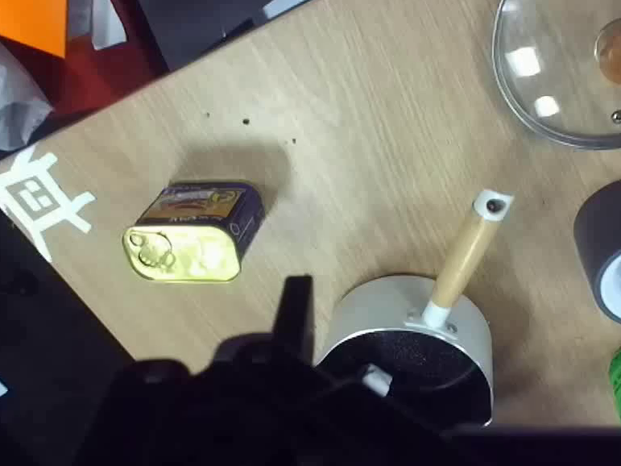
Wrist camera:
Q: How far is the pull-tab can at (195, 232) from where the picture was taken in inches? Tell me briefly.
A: 19.1 inches.
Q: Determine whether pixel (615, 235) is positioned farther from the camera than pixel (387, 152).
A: No.
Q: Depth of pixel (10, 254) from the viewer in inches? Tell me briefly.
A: 64.6 inches, roughly.
